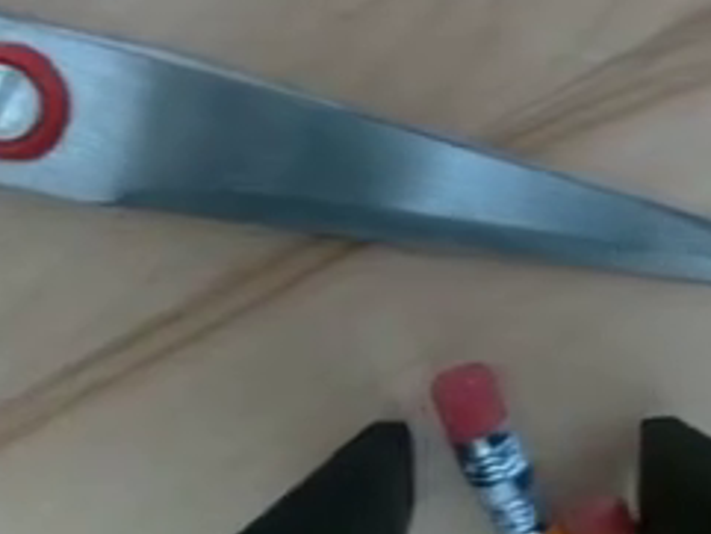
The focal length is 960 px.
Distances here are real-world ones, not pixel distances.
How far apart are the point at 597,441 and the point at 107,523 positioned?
1.77 inches

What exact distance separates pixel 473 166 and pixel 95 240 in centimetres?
3.3

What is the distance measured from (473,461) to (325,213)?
0.026m

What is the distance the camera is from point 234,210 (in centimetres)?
8.2

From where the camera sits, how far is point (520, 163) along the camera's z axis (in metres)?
0.085

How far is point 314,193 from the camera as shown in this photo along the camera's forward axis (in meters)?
0.085

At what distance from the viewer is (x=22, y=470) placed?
84 mm

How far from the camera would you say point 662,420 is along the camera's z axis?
93 mm

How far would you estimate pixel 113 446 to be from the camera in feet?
0.274

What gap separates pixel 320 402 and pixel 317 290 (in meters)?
0.010

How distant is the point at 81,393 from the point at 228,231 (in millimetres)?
19

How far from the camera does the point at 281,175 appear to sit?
3.33 inches

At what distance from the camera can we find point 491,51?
3.27 inches

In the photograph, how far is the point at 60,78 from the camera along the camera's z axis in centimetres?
8.3

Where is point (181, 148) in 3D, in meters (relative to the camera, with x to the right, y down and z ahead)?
(-0.015, -0.010, 0.084)

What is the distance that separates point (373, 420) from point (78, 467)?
26mm

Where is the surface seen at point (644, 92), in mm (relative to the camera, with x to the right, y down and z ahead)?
(26, -15, 84)

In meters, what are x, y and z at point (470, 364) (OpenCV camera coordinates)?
(0.010, 0.009, 0.086)
